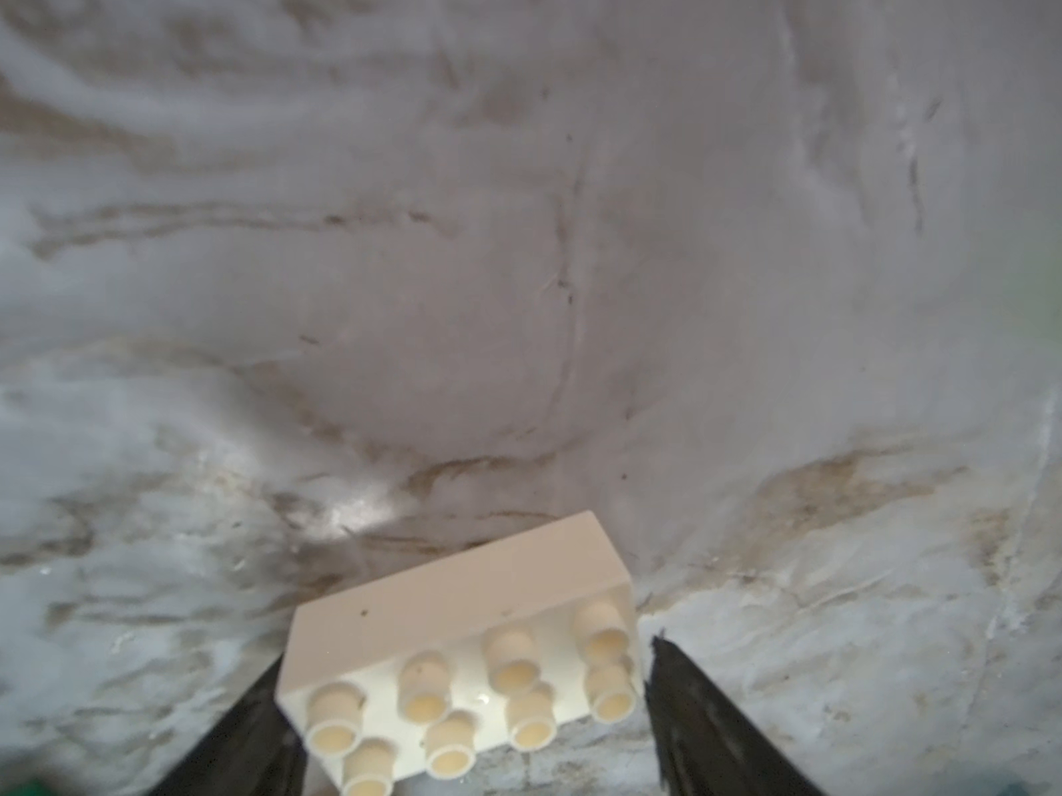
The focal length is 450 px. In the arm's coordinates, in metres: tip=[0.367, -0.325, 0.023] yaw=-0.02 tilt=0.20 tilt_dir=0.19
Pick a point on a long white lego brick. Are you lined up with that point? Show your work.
Long white lego brick: pixel (458, 640)
Where the gripper would land: (474, 627)
Offset right in the image ~ -0.006 m
Offset up in the image ~ 0.024 m, after correcting for the viewing angle (in raw pixels, the point is below the landing spot)
Image right, in the arm's axes = (cos(yaw), sin(yaw)) = (cos(-0.02), sin(-0.02)) = (1.000, -0.020)
Image up, in the arm's axes = (-sin(yaw), cos(yaw)) = (0.020, 1.000)
Move = offset right * image right + offset up * image up = -0.006 * (1.000, -0.020) + 0.024 * (0.020, 1.000) = (-0.006, 0.024) m
New position = tip + move = (0.367, -0.325) + (-0.006, 0.024) = (0.361, -0.301) m
Length of the move = sqrt((-0.006)**2 + 0.024**2) = 0.025 m
Lined up (within 0.02 m)? 0.025 >= 0.02, so no
